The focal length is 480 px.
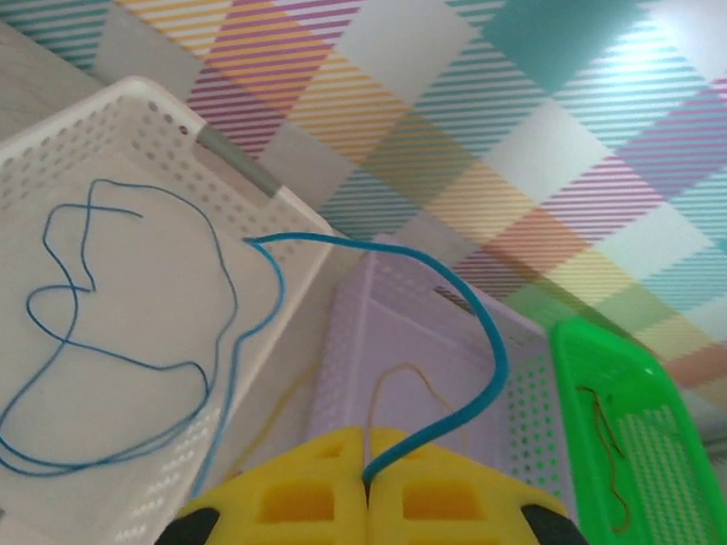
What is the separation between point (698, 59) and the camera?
0.380m

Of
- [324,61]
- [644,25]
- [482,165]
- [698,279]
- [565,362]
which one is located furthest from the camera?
[698,279]

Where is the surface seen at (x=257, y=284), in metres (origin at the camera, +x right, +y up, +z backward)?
(-0.099, -0.011, -0.449)

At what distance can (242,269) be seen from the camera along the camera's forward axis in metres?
0.446

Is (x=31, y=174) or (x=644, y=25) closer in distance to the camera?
(x=31, y=174)

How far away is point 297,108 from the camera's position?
18.31 inches

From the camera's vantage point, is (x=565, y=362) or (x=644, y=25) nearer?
(x=644, y=25)

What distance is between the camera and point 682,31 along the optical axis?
14.45 inches

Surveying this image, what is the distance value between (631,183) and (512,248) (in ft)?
0.462

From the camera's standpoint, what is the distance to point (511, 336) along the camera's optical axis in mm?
550

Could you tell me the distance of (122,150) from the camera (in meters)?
0.424

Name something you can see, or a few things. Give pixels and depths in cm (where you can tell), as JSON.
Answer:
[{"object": "green basket", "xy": [664, 382], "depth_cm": 64.5}, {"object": "blue cable", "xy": [500, 345]}, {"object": "reddish cable", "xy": [610, 443]}, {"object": "white basket", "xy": [64, 124], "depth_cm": 32.9}]

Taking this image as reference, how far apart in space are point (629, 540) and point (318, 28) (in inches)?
26.30

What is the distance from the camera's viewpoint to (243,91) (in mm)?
460

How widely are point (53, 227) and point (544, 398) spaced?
485 mm

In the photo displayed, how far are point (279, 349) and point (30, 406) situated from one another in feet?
0.622

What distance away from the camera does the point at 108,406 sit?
0.329 metres

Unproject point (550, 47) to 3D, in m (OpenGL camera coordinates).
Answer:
(0.153, 0.184, -0.390)
